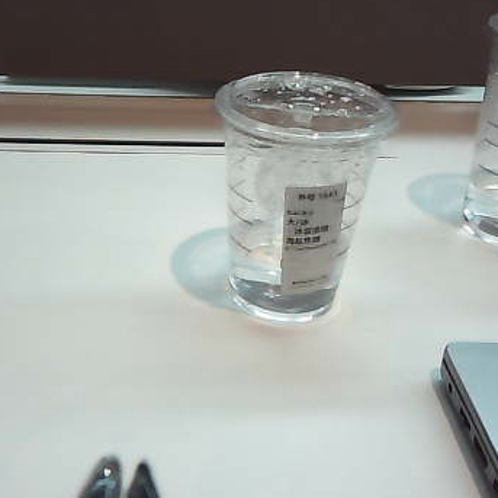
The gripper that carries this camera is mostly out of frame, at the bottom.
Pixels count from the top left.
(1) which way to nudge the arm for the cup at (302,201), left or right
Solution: right
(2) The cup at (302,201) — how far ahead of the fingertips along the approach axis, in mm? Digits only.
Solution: 232
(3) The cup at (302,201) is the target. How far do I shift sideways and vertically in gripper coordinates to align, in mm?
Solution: right: 63; down: 72
